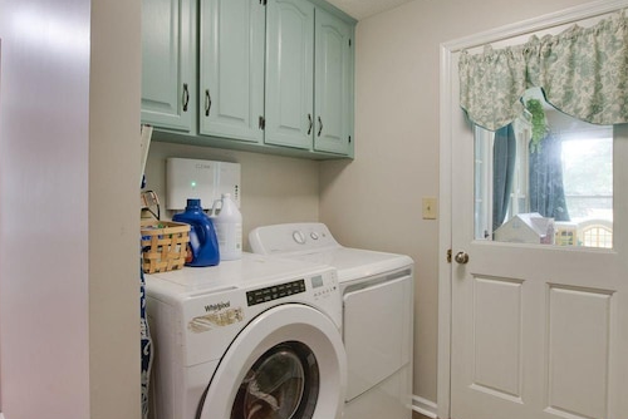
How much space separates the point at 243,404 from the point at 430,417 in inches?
51.2

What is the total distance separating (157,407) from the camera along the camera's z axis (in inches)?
42.0

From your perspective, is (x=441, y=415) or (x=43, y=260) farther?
(x=441, y=415)

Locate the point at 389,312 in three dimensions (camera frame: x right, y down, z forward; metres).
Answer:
(0.36, 0.49, 1.74)

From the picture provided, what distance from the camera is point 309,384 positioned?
4.53 feet

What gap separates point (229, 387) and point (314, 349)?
1.28 ft

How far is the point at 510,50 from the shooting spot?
1.73 meters

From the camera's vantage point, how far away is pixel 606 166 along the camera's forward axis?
5.15 ft

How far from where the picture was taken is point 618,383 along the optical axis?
1.54 meters

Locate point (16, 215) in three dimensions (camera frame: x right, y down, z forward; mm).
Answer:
(-1228, 22, 1501)

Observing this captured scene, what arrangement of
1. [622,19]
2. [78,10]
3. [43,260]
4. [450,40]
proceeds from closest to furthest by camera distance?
[78,10] → [43,260] → [622,19] → [450,40]

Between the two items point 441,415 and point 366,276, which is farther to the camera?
point 441,415

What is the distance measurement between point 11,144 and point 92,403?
1.31 metres

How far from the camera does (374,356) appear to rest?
166 centimetres

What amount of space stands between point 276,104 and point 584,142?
1431 mm

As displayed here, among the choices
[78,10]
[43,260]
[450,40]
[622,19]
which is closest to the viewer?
[78,10]

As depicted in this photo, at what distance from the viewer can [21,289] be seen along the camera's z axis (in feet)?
4.75

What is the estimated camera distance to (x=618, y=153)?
153 centimetres

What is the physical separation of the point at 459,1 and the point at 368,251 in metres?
1.43

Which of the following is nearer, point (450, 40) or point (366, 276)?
point (366, 276)

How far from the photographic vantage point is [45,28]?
1.19m

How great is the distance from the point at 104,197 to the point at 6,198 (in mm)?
1196

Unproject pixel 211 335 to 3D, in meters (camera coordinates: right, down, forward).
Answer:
(-0.28, 0.34, 1.00)
